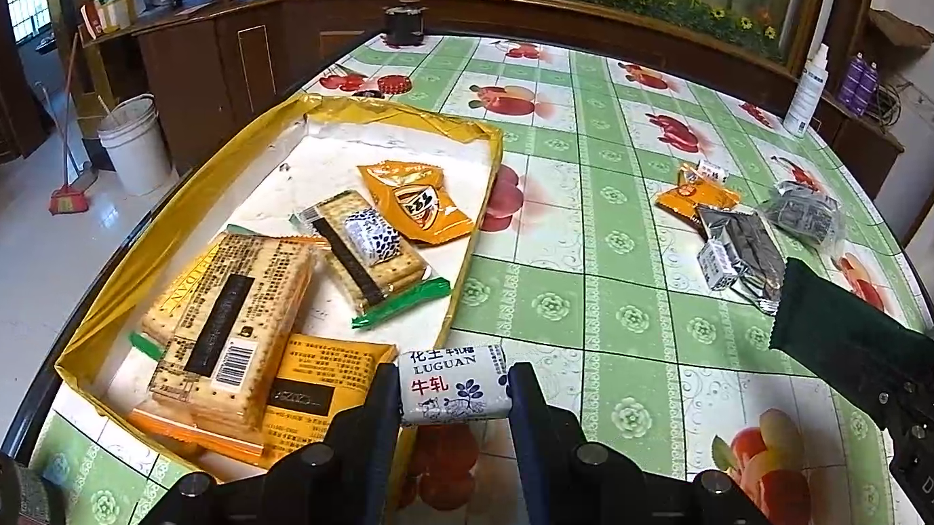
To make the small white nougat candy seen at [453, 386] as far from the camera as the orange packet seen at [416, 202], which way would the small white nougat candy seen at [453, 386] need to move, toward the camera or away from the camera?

away from the camera

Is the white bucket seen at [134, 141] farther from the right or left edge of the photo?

right

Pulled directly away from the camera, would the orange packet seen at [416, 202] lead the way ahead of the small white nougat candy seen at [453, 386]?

yes

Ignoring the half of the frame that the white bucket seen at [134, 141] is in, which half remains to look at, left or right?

right

